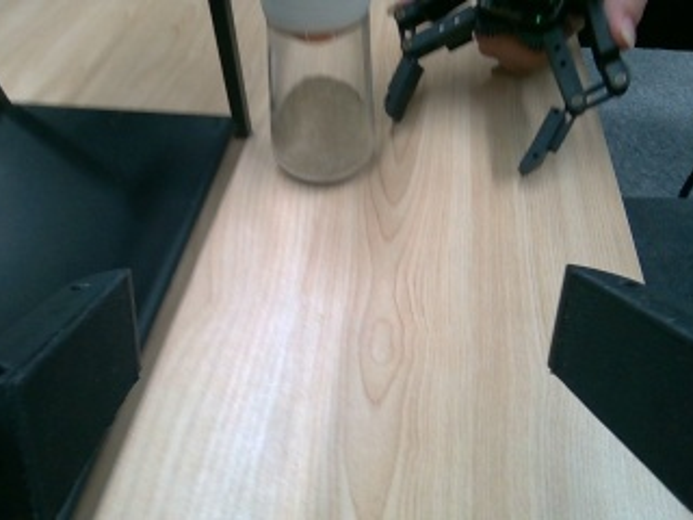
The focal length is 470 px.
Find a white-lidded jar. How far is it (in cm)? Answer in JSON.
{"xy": [321, 102], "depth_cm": 24.8}
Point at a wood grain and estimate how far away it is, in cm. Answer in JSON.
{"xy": [349, 395], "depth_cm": 21.0}
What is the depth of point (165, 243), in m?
0.258
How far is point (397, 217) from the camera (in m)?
0.268
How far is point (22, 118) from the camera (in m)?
0.340
